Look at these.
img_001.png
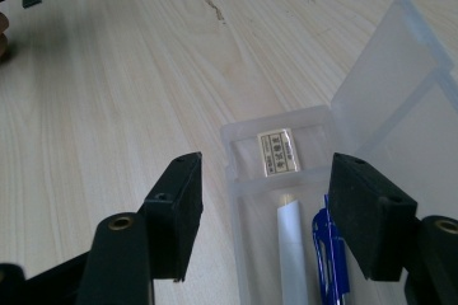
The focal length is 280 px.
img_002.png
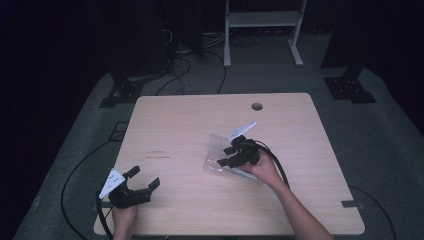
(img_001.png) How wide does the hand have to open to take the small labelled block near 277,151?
approx. 1.9 centimetres
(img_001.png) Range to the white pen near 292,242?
approx. 15.0 centimetres
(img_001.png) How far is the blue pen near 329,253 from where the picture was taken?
approx. 14.4 centimetres
